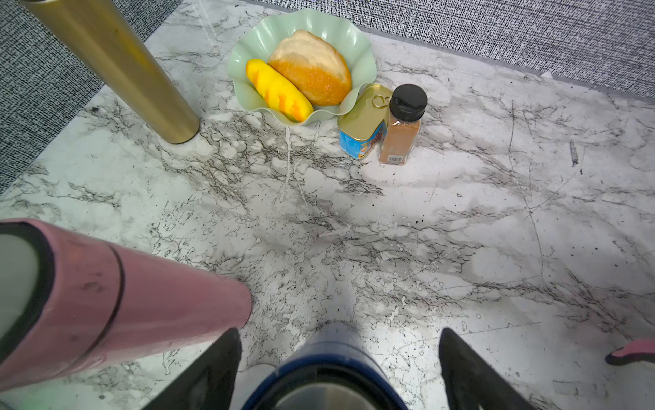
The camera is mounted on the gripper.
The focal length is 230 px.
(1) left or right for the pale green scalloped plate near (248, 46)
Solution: left
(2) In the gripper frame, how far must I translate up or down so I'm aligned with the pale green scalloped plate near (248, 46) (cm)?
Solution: up: 14.0
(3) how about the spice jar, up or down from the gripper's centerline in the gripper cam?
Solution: up
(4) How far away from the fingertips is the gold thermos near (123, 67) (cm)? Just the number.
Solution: 35.3
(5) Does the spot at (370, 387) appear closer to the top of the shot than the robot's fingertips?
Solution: no
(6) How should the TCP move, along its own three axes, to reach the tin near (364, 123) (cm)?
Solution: right: 4.1 / up: 4.3 / forward: 27.1
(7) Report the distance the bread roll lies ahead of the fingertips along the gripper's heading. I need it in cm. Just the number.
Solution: 32.5
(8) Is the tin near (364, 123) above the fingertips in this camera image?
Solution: yes
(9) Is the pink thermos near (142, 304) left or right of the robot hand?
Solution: left
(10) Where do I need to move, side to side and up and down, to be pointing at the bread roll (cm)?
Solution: left: 3.4 / up: 11.0
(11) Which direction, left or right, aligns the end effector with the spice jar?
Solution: right
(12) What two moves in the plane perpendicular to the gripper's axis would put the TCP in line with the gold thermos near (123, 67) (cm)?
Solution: left: 24.0 / up: 10.5
